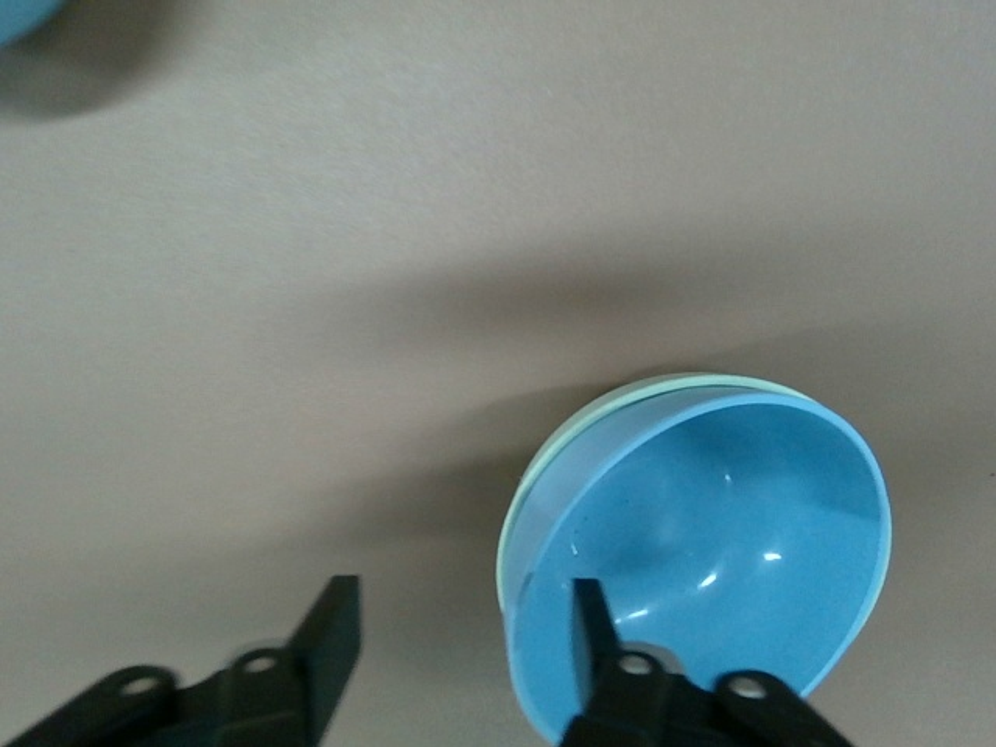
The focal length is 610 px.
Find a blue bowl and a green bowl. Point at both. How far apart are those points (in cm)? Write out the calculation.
Blue bowl: at (732, 578), depth ~ 24.1 cm
Green bowl: at (533, 470), depth ~ 19.5 cm
Offset across the image ~ 9.6 cm
Depth offset = 24.1 - 19.5 = 4.6 cm
Distance = sqrt(offset across the image**2 + depth offset**2) = sqrt(9.6**2 + 4.6**2) = 10.6 cm
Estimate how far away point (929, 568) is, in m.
0.268
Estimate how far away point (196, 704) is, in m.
0.109
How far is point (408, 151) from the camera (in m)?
0.212
